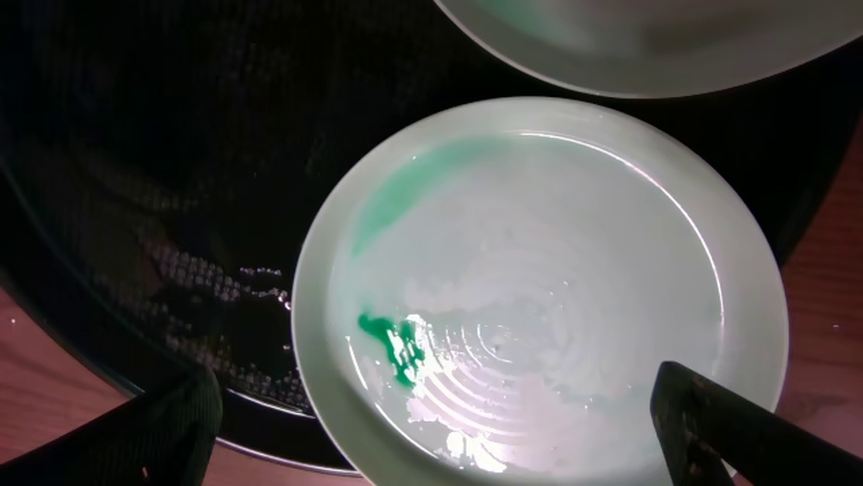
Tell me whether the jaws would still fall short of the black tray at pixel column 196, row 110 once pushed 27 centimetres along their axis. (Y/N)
N
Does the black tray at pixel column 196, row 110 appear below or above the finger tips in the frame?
above
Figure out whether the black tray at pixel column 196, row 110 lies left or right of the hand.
left
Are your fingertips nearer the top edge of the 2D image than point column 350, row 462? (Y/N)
Y
